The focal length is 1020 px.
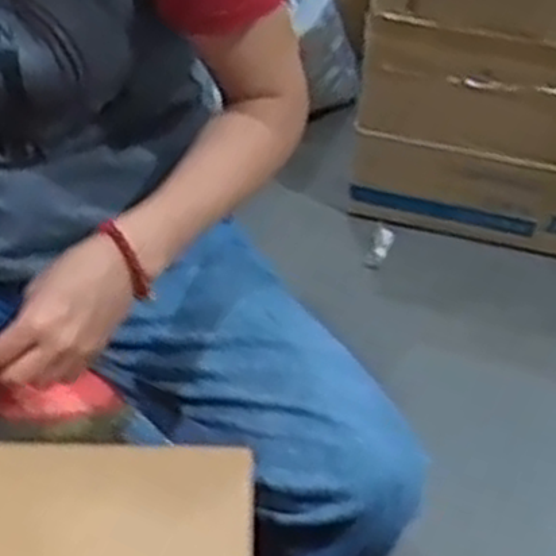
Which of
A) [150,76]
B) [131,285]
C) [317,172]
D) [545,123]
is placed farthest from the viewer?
[317,172]

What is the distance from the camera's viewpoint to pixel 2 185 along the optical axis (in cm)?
82.1

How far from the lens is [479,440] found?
148.7 cm

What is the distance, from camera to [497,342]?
1424mm

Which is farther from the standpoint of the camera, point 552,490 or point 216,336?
point 552,490

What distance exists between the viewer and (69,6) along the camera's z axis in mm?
705

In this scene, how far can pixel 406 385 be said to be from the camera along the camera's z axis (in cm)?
146.3

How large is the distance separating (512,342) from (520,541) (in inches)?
12.88

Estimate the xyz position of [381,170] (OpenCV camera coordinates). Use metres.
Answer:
(0.154, -0.160, 1.523)

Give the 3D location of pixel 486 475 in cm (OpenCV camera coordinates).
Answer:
(31.2, 29.5, 150.8)

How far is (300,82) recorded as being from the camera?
787mm

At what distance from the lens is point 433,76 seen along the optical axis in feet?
4.595

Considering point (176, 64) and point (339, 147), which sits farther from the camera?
point (339, 147)

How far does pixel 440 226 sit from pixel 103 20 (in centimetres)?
90.0

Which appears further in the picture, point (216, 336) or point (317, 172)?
point (317, 172)

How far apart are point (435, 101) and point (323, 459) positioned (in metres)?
0.807

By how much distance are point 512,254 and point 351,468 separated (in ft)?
2.703

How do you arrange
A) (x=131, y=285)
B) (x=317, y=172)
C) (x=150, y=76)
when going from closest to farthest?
(x=131, y=285), (x=150, y=76), (x=317, y=172)

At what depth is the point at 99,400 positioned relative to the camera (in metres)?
0.922

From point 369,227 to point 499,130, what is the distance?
0.833ft

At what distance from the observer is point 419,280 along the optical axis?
4.792 feet

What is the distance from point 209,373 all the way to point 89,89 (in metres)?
0.232

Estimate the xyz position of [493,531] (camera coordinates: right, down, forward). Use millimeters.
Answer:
(326, 383, 1524)
